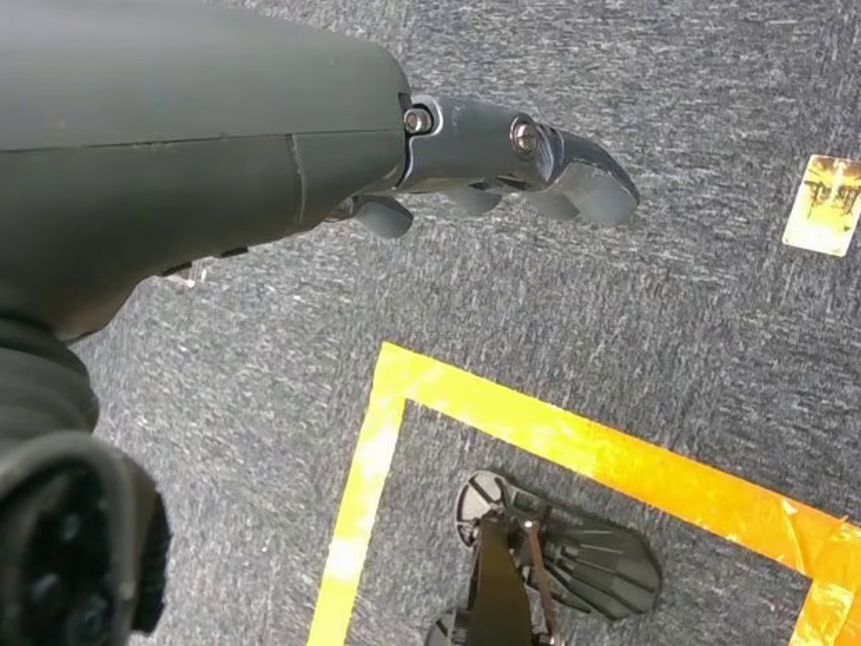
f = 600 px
[request] how long the small card in real life
A rough figure will do. Reply in plain English.
[reply] Around 82 millimeters long.
[request] i need the depth for the small card
A rough figure will do. Reply in plain English.
[reply] Looks like 508 millimeters.
